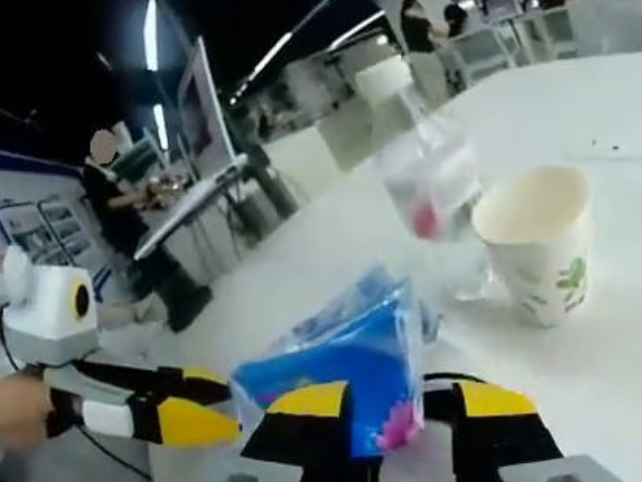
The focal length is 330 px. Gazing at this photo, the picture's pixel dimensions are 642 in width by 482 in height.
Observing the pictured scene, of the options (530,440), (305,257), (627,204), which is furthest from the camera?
(305,257)

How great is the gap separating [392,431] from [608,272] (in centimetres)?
17.5

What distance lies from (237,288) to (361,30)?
5236 mm

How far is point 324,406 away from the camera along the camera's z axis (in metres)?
0.088

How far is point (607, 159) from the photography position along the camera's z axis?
24.1 cm

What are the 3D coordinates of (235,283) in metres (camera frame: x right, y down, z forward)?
(-0.143, 0.069, 0.528)

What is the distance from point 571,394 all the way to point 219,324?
0.419m

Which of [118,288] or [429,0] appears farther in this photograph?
[429,0]

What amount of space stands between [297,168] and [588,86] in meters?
1.771

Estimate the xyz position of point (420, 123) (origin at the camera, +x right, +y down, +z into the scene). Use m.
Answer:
(0.054, -0.067, 0.171)

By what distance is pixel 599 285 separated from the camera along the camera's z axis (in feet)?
0.516

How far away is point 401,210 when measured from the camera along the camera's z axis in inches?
8.22

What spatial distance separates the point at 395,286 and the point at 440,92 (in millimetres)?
3699

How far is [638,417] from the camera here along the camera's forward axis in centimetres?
8.4

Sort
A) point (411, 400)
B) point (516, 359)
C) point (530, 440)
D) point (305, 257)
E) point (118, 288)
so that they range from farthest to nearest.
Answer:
point (118, 288) → point (305, 257) → point (516, 359) → point (411, 400) → point (530, 440)

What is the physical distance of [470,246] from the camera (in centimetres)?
19.3

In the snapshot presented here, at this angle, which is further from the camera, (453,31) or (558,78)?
(453,31)

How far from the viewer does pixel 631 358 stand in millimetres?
109

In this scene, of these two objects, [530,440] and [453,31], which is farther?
[453,31]

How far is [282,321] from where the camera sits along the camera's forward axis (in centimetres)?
35.6

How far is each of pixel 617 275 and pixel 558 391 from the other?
0.309 ft

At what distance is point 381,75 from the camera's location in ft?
0.548

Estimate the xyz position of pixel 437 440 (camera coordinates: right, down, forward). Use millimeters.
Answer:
(59, 114, 152)
